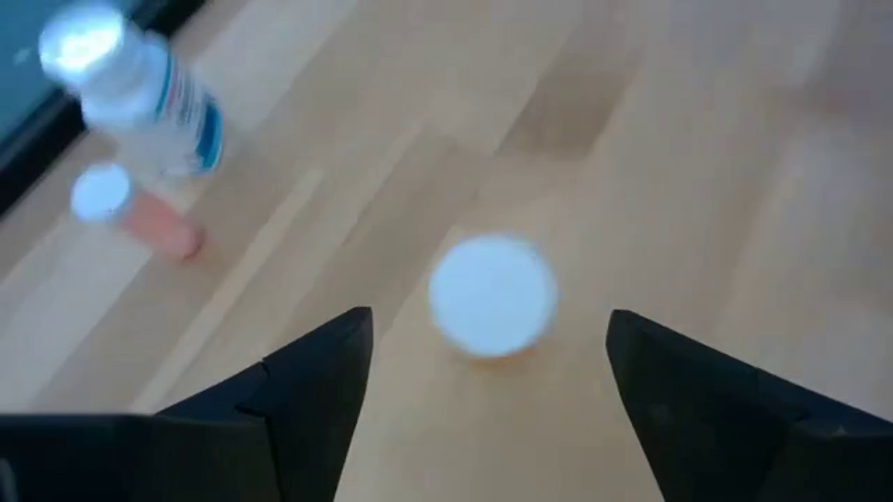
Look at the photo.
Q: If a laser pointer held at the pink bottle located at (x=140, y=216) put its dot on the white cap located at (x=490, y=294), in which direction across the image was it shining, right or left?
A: right
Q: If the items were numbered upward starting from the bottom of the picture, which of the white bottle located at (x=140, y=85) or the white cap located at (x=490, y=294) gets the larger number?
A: the white bottle
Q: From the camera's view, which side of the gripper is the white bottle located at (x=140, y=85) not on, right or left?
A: right
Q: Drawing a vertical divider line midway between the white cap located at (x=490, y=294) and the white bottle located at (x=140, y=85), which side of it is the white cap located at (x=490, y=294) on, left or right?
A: right
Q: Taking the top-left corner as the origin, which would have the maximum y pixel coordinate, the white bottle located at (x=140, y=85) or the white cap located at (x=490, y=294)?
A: the white cap
